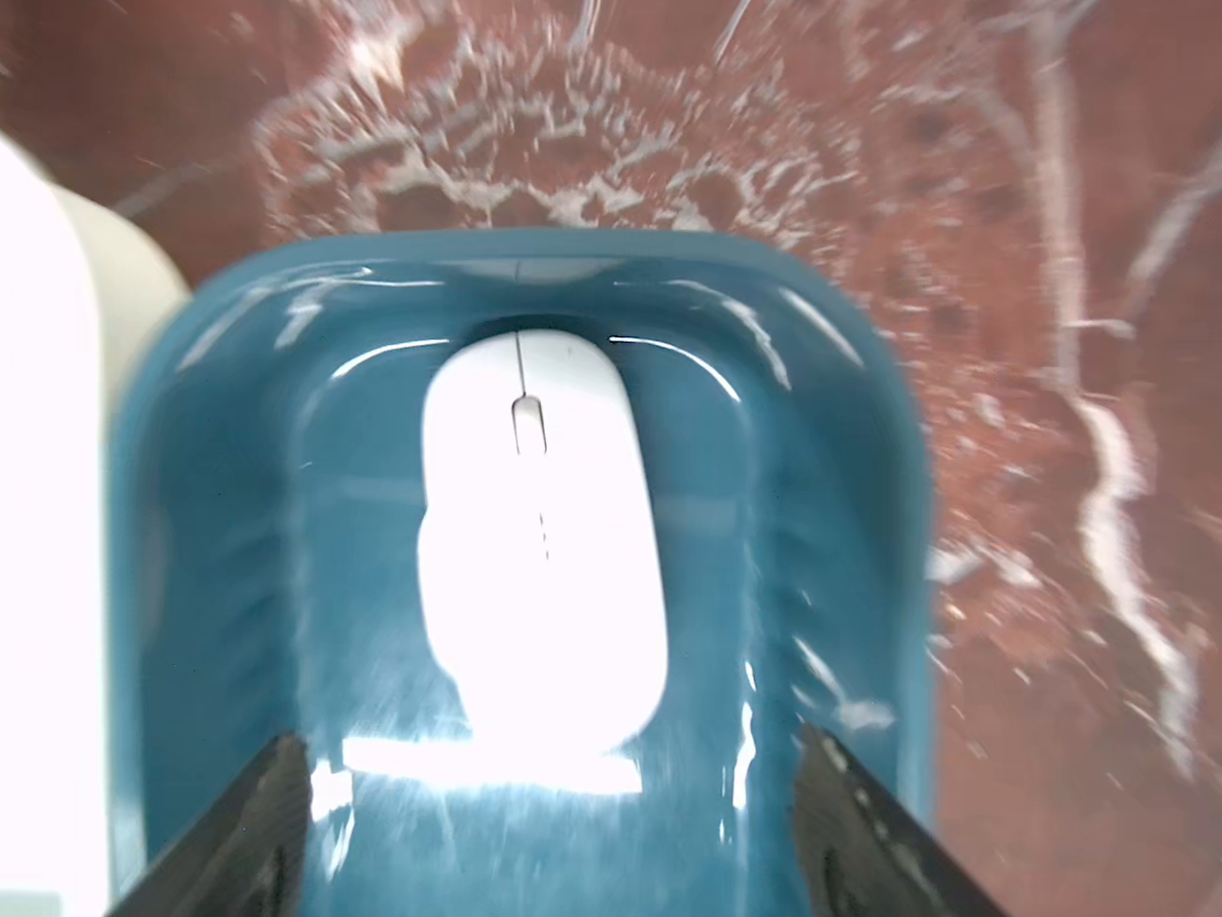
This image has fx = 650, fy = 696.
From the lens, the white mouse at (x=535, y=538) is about 6.5 inches away.
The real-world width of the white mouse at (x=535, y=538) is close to 2.4 inches.
